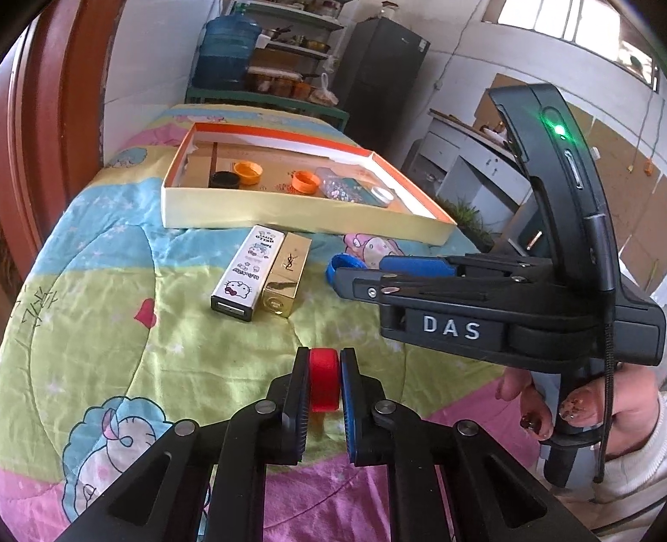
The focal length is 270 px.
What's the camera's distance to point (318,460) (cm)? Depth: 9.4 centimetres.
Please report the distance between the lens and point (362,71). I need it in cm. Approximately 177.4 centimetres.
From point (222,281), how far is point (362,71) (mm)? Close to 2379 millimetres.
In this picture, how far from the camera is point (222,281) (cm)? Maybe 14.2 centimetres.
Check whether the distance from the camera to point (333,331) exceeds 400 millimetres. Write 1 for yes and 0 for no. 0
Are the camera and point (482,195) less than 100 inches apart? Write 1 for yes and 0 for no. 1
